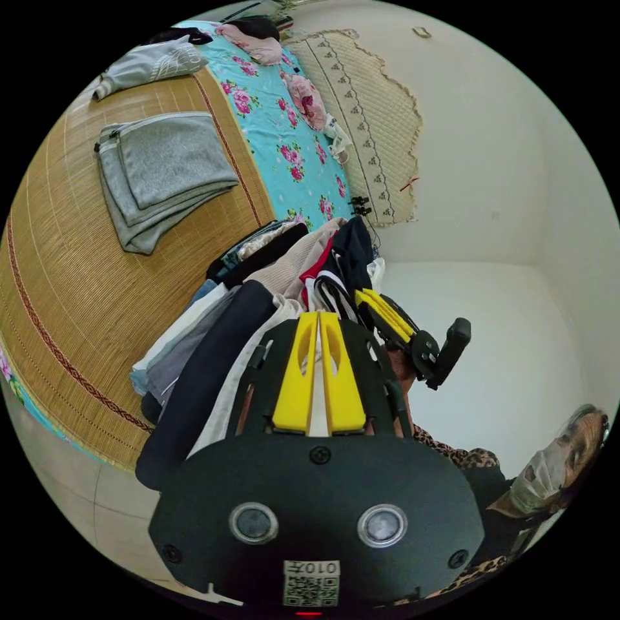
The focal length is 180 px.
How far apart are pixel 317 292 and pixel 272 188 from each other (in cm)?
50.3

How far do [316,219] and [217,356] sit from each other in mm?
825

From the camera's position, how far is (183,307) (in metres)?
0.30

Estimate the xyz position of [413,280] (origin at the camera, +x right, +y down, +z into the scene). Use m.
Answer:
(1.001, -0.346, 1.596)

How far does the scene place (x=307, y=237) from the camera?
334 mm

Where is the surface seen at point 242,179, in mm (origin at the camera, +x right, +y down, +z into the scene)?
(-188, -369, 389)

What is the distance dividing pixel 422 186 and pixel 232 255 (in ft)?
5.62

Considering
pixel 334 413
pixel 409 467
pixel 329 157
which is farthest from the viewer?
pixel 329 157

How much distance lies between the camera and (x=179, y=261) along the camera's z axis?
11.09 inches

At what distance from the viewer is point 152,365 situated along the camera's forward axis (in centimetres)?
17.5

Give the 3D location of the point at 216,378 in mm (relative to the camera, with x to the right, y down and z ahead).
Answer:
(-95, 62, 159)

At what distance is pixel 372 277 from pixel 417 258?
71.98 inches

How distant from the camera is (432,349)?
0.24 meters

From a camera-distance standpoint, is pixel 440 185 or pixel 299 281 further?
pixel 440 185

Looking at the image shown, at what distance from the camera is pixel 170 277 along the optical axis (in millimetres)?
271

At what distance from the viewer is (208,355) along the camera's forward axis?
164 mm

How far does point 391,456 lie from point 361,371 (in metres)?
0.04

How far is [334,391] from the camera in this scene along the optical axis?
72 millimetres

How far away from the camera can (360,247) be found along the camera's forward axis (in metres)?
0.30

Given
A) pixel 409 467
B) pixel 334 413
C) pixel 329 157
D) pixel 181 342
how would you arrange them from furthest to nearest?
pixel 329 157, pixel 181 342, pixel 334 413, pixel 409 467

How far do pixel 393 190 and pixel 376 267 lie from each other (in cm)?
144.2

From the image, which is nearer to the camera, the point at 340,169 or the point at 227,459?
the point at 227,459

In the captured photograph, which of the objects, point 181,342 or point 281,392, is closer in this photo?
point 281,392
